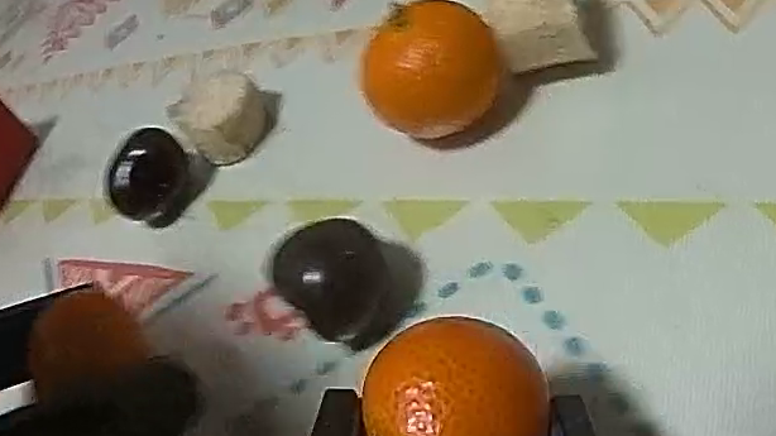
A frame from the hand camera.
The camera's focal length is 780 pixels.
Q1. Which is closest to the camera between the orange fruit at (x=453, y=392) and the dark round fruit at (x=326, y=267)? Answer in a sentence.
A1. Depth-wise, of the orange fruit at (x=453, y=392) and the dark round fruit at (x=326, y=267), the nearer is the orange fruit.

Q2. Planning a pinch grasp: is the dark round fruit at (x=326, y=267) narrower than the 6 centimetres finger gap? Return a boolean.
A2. true

